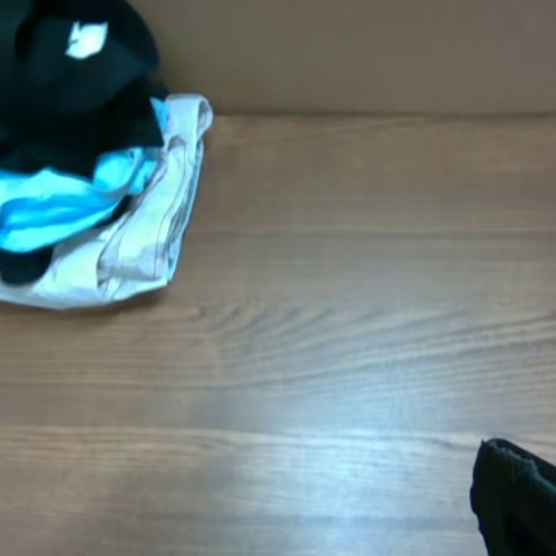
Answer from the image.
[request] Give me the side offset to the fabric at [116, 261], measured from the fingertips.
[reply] left: 4.1 inches
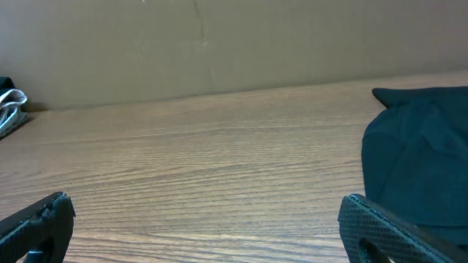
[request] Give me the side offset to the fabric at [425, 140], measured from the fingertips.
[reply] right: 11.0 inches
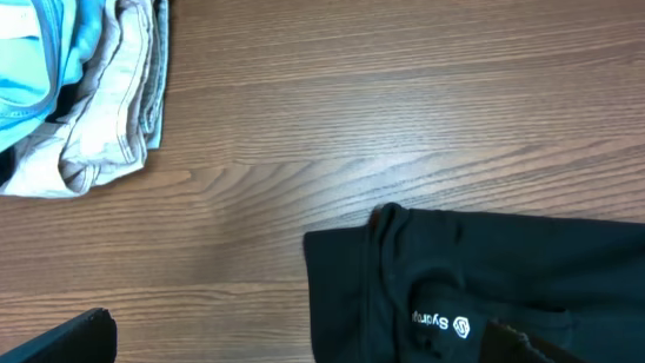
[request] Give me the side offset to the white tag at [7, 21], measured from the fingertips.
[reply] left: 8.1 inches
